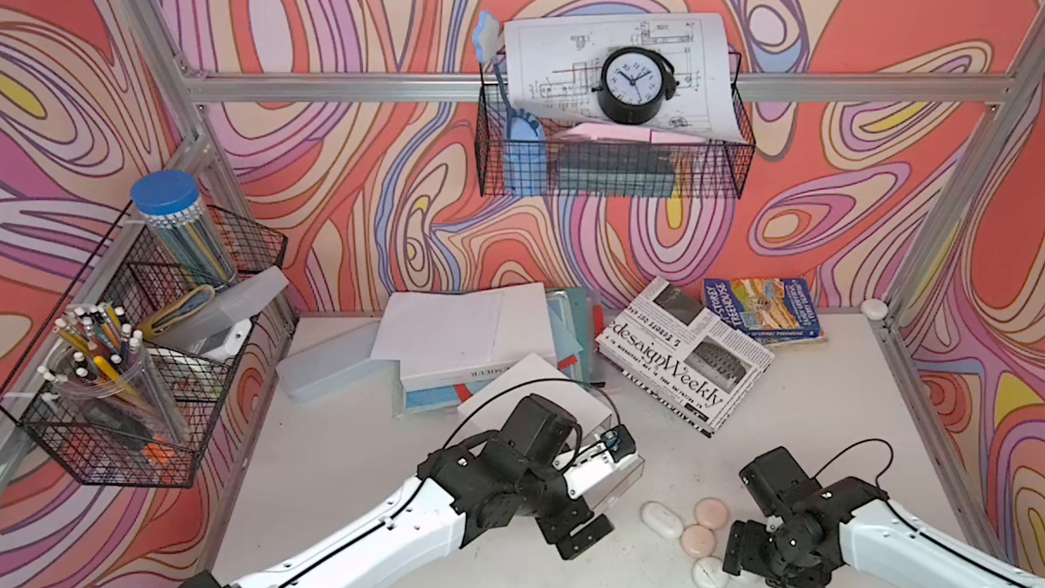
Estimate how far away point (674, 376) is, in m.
1.054
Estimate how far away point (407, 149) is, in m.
1.011
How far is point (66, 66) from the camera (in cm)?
71.5
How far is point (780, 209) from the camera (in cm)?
111.0
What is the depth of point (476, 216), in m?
1.113
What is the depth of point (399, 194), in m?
1.072
